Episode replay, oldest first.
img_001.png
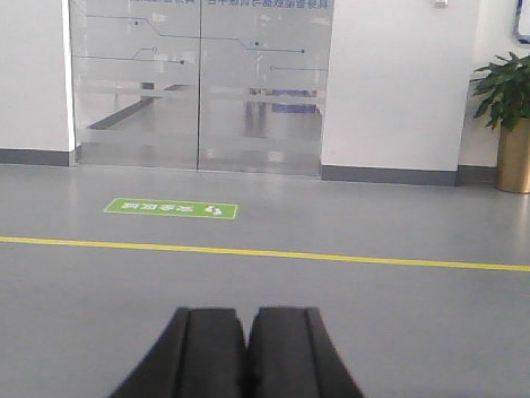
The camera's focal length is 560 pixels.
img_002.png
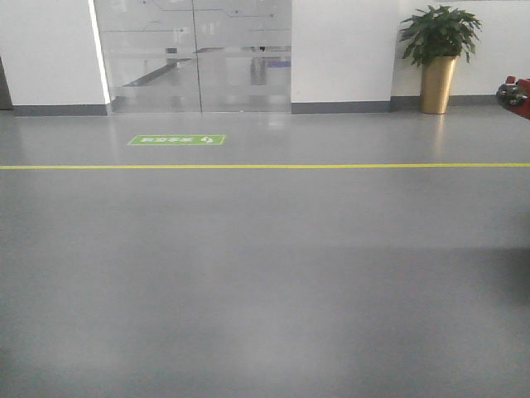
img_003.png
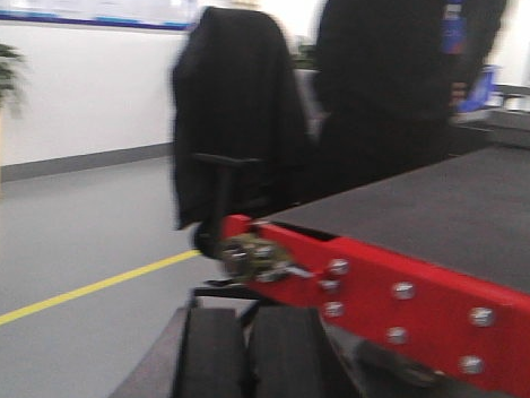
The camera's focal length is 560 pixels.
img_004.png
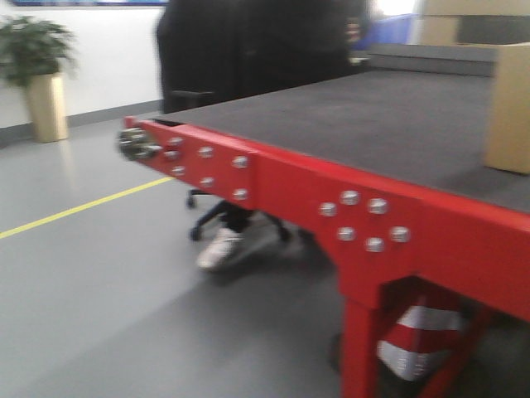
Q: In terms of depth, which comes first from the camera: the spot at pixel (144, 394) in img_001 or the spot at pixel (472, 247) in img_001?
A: The spot at pixel (144, 394) in img_001
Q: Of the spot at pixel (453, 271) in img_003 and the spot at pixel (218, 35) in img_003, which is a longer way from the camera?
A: The spot at pixel (218, 35) in img_003
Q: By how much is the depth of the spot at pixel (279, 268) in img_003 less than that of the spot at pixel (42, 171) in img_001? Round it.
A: 10 feet
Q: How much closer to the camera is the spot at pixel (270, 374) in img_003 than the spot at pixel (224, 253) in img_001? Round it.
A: 8 feet
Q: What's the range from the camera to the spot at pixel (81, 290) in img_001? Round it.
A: 7 feet
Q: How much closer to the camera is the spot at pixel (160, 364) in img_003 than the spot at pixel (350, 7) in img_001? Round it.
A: 11 feet
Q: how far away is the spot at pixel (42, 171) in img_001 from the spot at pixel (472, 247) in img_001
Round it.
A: 9 feet
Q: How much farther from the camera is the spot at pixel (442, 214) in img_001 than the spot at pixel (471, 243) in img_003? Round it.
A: 8 feet
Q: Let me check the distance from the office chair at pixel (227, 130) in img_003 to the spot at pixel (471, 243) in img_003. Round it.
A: 4 feet
